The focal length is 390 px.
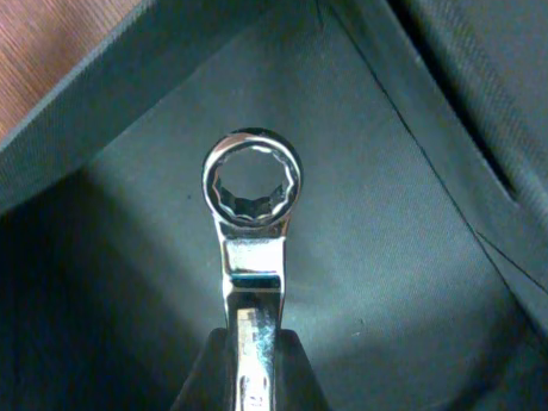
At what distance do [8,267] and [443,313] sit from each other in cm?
20.0

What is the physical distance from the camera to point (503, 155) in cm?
7.8

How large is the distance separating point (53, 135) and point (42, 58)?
79 mm

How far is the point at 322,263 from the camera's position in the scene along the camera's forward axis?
177 mm

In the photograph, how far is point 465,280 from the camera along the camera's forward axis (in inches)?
6.76

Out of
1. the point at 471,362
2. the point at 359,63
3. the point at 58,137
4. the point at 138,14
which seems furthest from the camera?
the point at 471,362

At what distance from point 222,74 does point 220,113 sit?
1.6cm

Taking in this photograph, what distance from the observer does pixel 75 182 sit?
0.584ft

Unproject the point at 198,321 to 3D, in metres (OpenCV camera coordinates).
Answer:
(-0.039, 0.059, 0.195)

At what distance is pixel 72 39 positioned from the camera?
159mm

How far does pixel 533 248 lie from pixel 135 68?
0.114 metres

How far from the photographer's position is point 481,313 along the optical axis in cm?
17.5

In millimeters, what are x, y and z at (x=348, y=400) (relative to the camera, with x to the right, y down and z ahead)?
(38, 100, 199)

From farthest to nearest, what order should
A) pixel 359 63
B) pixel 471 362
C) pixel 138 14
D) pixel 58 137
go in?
1. pixel 471 362
2. pixel 359 63
3. pixel 58 137
4. pixel 138 14

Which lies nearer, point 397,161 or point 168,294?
point 397,161

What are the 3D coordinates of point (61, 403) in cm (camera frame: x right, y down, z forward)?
(-9.3, 8.6, 16.2)

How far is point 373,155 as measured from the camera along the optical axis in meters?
0.159

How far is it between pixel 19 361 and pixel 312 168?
0.483 feet

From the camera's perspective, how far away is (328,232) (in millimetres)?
172

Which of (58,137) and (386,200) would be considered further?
(386,200)

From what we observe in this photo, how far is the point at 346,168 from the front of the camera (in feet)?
0.533

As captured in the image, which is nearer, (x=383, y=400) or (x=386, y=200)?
(x=386, y=200)
